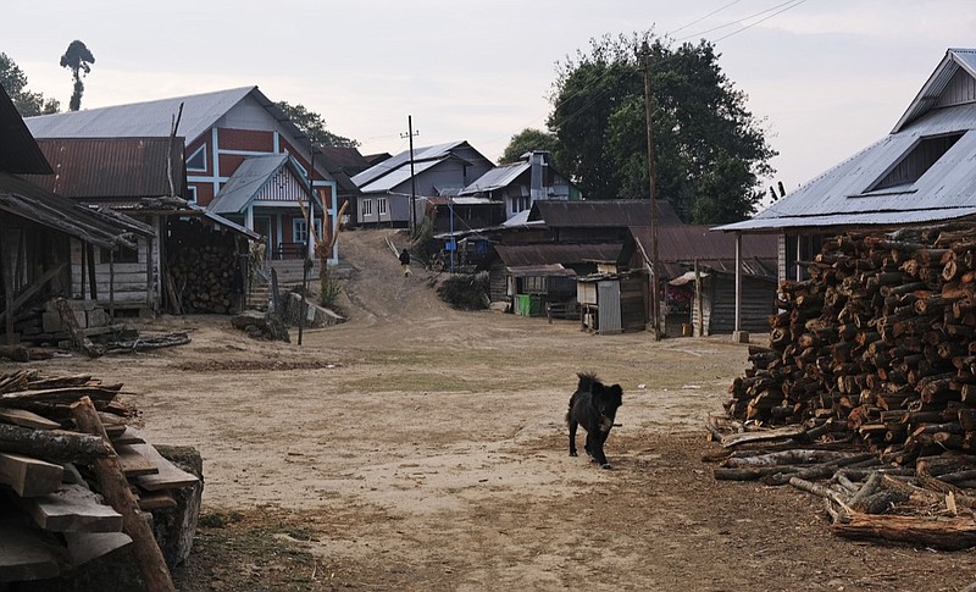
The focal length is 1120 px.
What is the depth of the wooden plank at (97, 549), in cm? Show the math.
Endpoints: (66, 549), (132, 542)
Actual size ≈ 36.3 cm
Size in pixels = √((132 − 66)² + (549 − 542)²) = 66 px
Depth = focal length × actual size ÷ size in pixels = 1120 × 36.3 ÷ 66 = 616.0 cm
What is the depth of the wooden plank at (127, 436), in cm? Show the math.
Endpoints: (110, 439), (142, 437)
Actual size ≈ 21.8 cm
Size in pixels = √((142 − 110)² + (439 − 437)²) = 32 px
Depth = focal length × actual size ÷ size in pixels = 1120 × 21.8 ÷ 32 = 763.0 cm
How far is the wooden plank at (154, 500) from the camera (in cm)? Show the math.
Endpoints: (137, 503), (173, 498)
Actual size ≈ 22.6 cm
Size in pixels = √((173 − 137)² + (503 − 498)²) = 36 px
Depth = focal length × actual size ÷ size in pixels = 1120 × 22.6 ÷ 36 = 703.1 cm
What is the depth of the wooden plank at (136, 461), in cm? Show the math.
Endpoints: (117, 461), (154, 461)
Actual size ≈ 23.4 cm
Size in pixels = 154 − 117 = 37 px
Depth = focal length × actual size ÷ size in pixels = 1120 × 23.4 ÷ 37 = 708.3 cm
